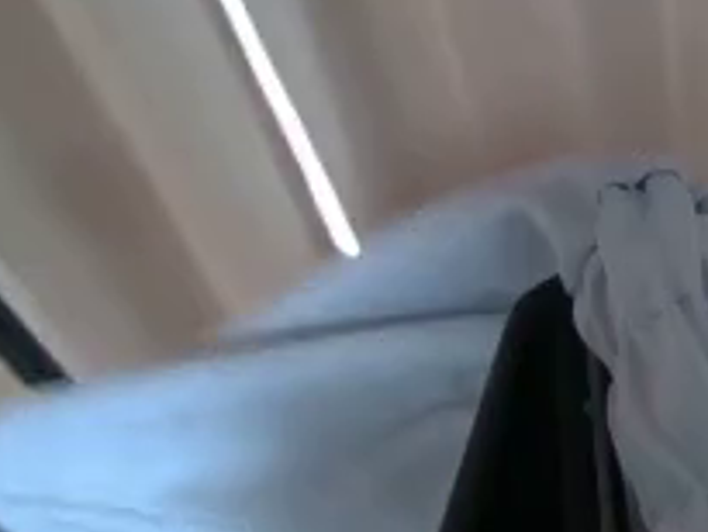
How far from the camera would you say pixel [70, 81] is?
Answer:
32.1 inches
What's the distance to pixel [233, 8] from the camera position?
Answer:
28.1 inches
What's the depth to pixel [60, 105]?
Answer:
32.3 inches
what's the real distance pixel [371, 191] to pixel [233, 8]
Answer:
7.1 inches
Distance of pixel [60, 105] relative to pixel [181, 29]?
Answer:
5.1 inches
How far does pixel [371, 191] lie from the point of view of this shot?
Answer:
32.9 inches
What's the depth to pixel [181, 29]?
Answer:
29.1 inches
